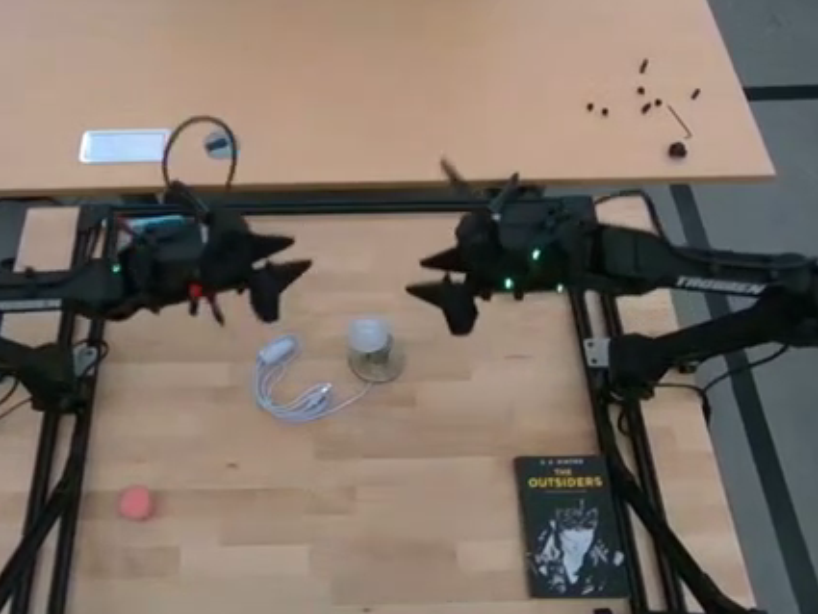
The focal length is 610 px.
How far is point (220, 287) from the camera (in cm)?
79.1
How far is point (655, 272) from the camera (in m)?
0.67
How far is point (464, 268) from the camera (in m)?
0.84
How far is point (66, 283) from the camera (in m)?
0.72
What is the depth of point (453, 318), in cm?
72.6
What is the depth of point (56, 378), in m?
0.89
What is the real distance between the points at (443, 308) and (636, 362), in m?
0.36
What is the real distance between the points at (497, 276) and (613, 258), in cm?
13.1
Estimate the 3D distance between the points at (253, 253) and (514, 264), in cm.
35.4
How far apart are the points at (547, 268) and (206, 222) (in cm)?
42.1
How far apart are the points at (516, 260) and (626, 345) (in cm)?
30.6
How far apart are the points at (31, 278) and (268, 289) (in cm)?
27.5
